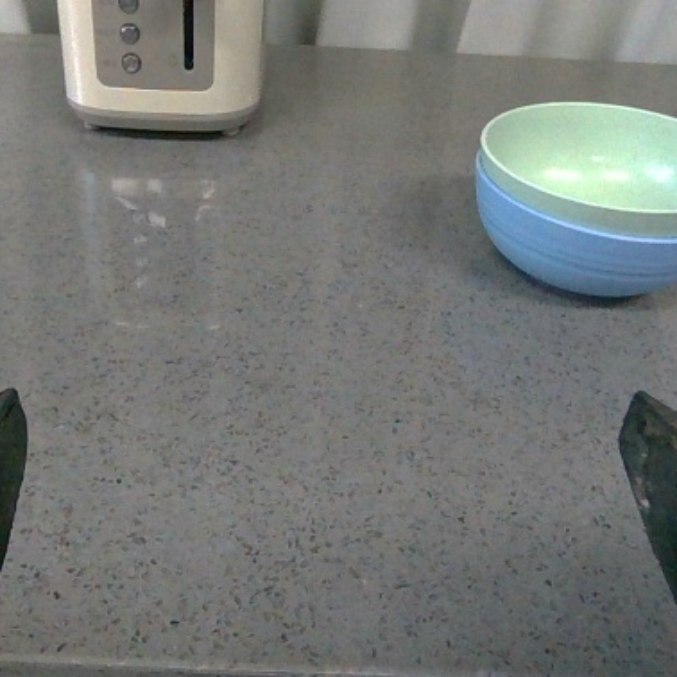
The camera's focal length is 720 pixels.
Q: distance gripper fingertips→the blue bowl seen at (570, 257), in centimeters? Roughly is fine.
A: 30 centimeters
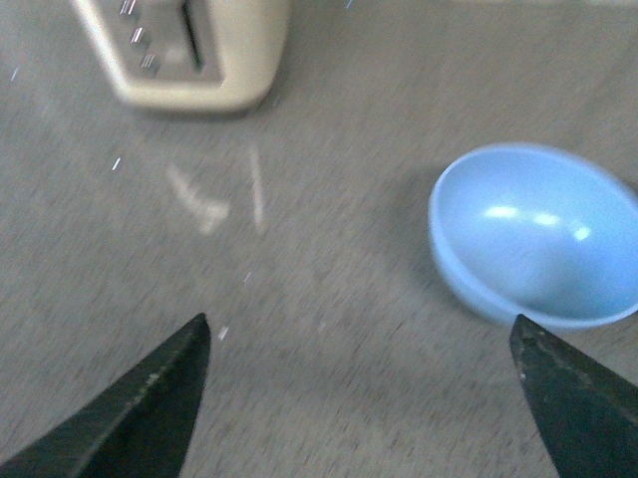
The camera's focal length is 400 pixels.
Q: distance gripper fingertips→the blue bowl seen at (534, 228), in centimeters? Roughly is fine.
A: 23 centimeters
